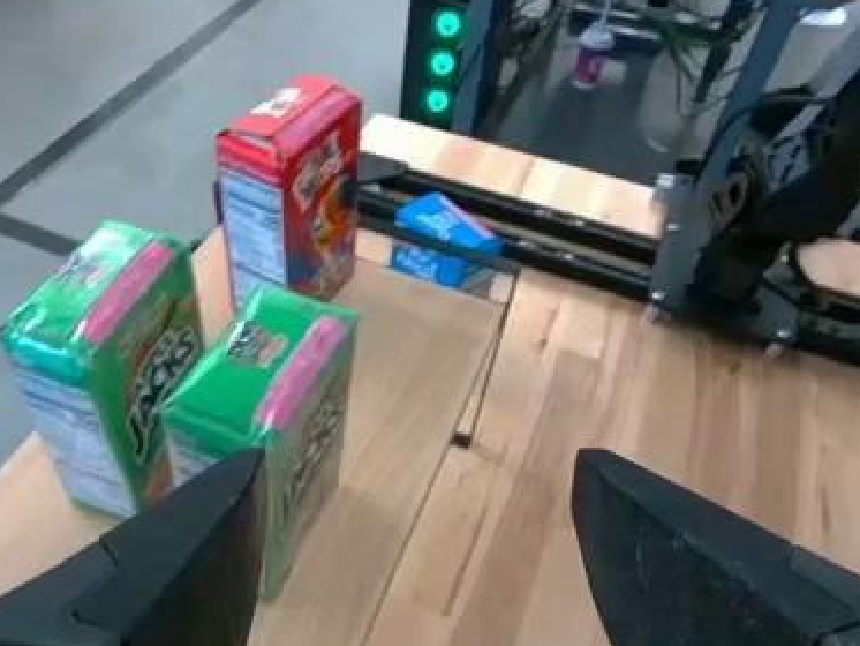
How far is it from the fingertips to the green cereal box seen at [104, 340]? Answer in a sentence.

From the end effector fingertips to the green cereal box seen at [104, 340] it is 19.1 centimetres.

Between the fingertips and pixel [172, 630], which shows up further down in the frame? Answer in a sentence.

In the frame, pixel [172, 630] appears further down.

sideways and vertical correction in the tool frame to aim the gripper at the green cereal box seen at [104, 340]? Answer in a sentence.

To center the green cereal box seen at [104, 340] on the tool axis, the gripper moves 10.3 centimetres left and 3.2 centimetres down.

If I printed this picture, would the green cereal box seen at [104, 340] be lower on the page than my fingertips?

No.

